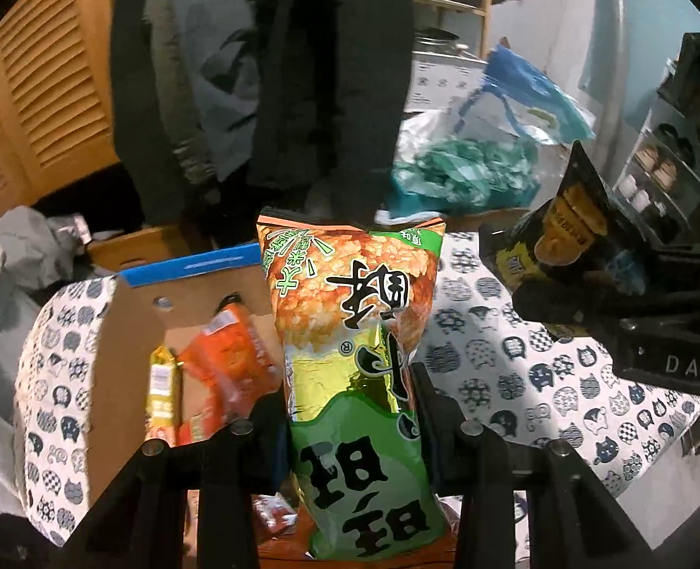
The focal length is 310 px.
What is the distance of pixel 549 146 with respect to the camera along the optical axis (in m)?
0.441

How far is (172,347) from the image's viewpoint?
32.4 centimetres

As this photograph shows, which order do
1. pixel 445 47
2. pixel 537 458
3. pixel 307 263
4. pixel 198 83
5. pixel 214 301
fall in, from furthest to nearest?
pixel 445 47, pixel 198 83, pixel 214 301, pixel 307 263, pixel 537 458

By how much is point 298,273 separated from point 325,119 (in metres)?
0.531

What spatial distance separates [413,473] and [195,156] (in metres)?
0.550

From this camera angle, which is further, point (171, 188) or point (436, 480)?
point (171, 188)

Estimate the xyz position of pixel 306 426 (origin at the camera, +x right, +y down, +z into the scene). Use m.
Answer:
(-0.012, 0.038, 0.076)

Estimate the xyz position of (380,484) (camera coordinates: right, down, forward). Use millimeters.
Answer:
(8, 53, 69)

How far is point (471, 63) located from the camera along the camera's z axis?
0.559 meters

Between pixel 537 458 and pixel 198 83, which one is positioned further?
pixel 198 83

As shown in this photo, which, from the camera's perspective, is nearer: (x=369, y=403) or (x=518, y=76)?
(x=369, y=403)

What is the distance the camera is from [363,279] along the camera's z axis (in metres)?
0.094

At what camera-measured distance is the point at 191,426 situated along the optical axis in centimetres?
20.4

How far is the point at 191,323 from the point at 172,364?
0.221 ft

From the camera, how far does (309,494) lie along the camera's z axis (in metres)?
0.071

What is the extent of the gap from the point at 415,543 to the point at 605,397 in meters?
0.394

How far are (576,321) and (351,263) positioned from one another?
94mm

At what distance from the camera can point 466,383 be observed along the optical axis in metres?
0.290

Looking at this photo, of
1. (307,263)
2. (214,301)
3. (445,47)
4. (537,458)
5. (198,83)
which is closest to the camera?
(537,458)

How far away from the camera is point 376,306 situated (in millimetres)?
91

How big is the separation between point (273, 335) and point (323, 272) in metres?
0.261

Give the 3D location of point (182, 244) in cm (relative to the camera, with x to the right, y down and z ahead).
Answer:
(-42.7, -10.3, 69.6)

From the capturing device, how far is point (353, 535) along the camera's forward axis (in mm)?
65
